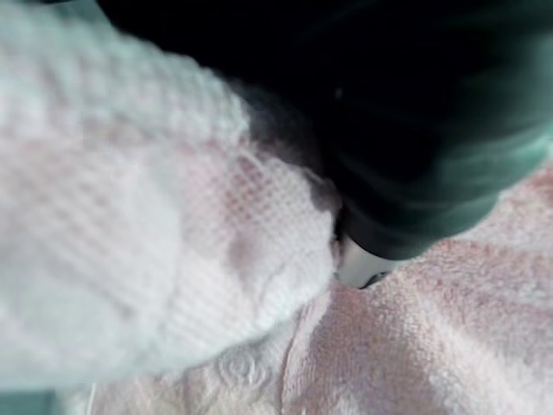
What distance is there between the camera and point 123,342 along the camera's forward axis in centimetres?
5.3

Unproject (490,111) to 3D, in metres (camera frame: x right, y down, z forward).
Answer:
(0.032, -0.017, 0.041)

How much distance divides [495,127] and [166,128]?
0.06 metres

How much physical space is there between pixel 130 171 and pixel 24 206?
0.83 inches

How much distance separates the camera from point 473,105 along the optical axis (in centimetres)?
4.1

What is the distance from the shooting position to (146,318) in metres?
0.05

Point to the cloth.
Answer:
(415, 347)

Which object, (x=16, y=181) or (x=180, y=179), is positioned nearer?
(x=16, y=181)

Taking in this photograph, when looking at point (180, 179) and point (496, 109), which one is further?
point (180, 179)

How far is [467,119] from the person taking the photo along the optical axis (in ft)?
0.14

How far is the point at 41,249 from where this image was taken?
4.6 cm

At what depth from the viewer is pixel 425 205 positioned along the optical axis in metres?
0.06

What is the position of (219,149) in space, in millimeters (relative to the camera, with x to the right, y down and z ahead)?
(-14, -17, 63)

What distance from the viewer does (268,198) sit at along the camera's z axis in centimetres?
6.6

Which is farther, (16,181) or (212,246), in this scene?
(212,246)

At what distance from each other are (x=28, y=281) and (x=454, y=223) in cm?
8.3

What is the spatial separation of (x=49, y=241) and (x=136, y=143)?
0.090 feet

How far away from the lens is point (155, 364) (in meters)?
0.06
